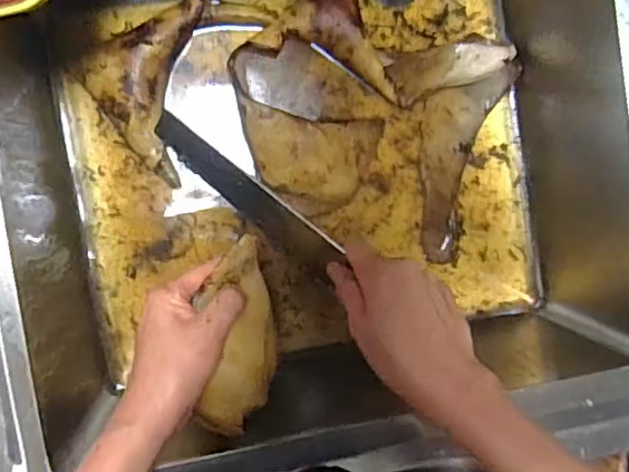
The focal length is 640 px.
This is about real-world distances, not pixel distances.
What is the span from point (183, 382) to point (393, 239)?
1.203 ft

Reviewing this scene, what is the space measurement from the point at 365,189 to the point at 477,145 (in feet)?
0.470

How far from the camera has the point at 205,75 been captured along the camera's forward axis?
0.690 meters

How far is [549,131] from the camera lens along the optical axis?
0.679m

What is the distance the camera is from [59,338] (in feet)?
1.838

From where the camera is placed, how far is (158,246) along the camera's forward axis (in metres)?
0.702

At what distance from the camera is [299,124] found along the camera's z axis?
67.6 cm

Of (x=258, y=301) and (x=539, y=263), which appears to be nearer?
(x=258, y=301)

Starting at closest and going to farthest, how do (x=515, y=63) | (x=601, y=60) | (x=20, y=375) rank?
(x=20, y=375), (x=601, y=60), (x=515, y=63)

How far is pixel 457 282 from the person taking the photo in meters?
0.745

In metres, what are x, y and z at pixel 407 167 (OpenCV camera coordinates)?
(0.105, -0.077, 0.720)

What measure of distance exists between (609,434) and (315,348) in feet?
1.010

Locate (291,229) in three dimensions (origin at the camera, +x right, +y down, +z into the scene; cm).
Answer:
(-1.7, -0.5, 48.7)

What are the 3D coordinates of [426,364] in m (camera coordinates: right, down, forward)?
(0.071, 0.080, 0.407)

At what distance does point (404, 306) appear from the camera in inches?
16.28

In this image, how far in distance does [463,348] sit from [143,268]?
0.398 meters

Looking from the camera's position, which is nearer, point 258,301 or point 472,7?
point 258,301

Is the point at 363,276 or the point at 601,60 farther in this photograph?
the point at 601,60

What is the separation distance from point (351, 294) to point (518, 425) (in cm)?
13.5

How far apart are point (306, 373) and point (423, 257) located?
7.25 inches

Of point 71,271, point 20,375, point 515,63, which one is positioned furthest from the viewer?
point 515,63

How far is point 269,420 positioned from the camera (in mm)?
668

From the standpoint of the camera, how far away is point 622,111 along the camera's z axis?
527 mm
